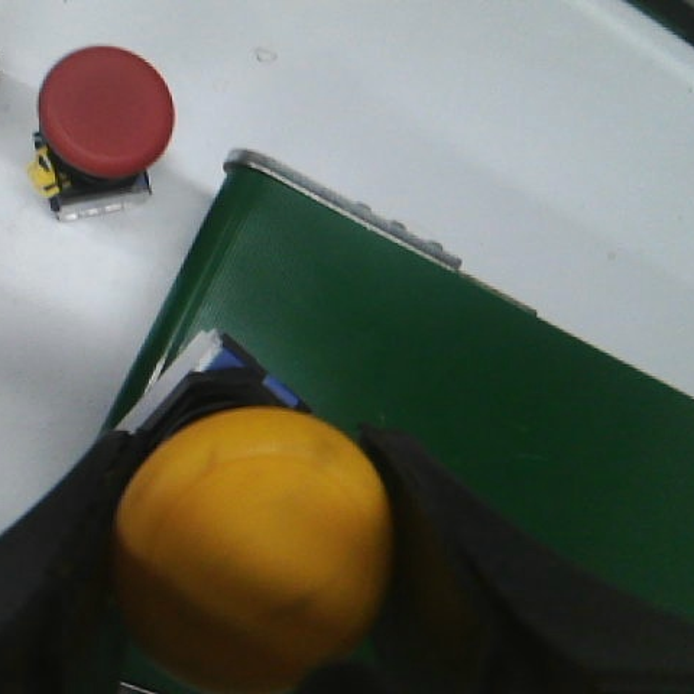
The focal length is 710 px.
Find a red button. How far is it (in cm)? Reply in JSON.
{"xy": [104, 100], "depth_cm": 20.2}
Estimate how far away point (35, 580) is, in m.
0.074
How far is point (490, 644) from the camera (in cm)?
7.2
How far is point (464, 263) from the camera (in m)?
0.306
